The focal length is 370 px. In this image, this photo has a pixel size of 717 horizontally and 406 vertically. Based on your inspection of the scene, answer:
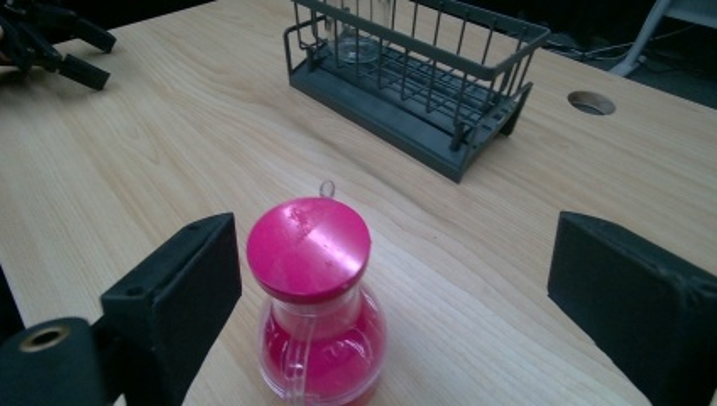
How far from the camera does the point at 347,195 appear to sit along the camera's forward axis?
0.997ft

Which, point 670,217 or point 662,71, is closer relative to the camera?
point 670,217

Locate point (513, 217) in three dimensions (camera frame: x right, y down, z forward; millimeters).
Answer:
(123, 12, 290)

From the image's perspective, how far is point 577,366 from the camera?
21.3 cm

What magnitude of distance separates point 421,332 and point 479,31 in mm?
466

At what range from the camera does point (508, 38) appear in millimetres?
514

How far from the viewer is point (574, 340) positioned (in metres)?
0.22

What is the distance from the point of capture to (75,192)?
30.3cm

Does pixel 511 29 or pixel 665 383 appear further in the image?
pixel 511 29

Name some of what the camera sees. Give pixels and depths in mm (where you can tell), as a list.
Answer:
- basket [472, 83]
- bottle [313, 312]: 127 mm

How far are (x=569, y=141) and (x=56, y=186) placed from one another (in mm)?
465

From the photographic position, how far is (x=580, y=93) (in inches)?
16.63

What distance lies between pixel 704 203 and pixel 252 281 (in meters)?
0.37

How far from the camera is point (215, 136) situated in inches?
13.98

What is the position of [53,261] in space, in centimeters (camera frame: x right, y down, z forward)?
(-21.5, 4.1, 25.8)

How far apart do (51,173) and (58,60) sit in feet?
0.44

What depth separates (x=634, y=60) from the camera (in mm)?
1648

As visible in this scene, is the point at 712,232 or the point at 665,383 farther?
the point at 712,232
